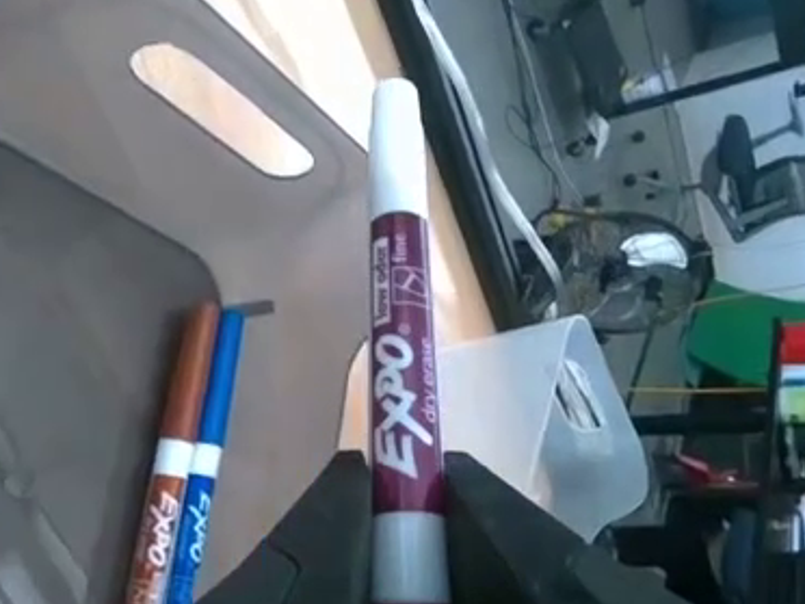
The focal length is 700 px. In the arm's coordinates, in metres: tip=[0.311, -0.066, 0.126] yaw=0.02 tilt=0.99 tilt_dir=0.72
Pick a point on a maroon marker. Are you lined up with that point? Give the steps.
Maroon marker: at (392, 392)
Where the gripper would land if lowered straight down: (29, 503)
Offset right in the image ~ -0.013 m (as if seen from straight overhead; perspective puts the point's pixel right of the landing spot)
Offset up in the image ~ 0.012 m
Image right, in the arm's axes = (cos(yaw), sin(yaw)) = (cos(0.02), sin(0.02)) = (1.000, 0.020)
Image up, in the arm's axes = (-sin(yaw), cos(yaw)) = (-0.020, 1.000)
Move = offset right * image right + offset up * image up = -0.013 * (1.000, 0.020) + 0.012 * (-0.020, 1.000) = (-0.013, 0.012) m
Target = tip + move = (0.311, -0.066) + (-0.013, 0.012) = (0.298, -0.054) m
Length of the move = sqrt((-0.013)**2 + 0.012**2) = 0.018 m
Lined up (within 0.02 m)? 0.018 < 0.02, so yes
